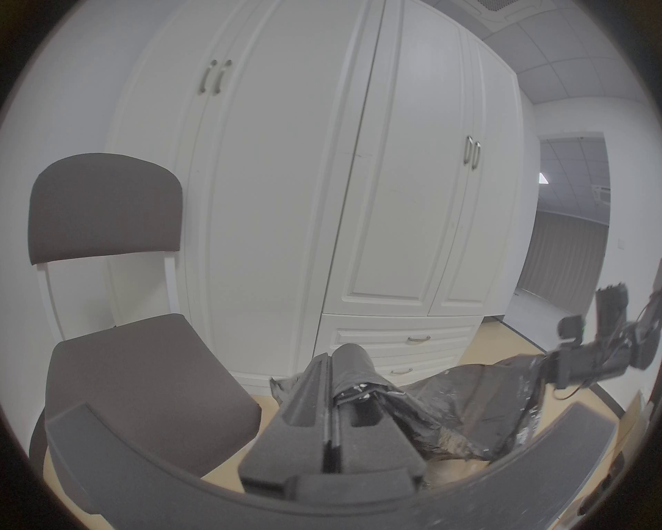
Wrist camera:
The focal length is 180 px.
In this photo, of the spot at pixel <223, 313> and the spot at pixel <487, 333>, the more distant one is the spot at pixel <487, 333>.
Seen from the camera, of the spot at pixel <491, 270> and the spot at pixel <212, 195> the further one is the spot at pixel <491, 270>.
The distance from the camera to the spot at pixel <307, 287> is 48.3 centimeters.
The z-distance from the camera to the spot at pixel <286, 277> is 46.4 centimeters.
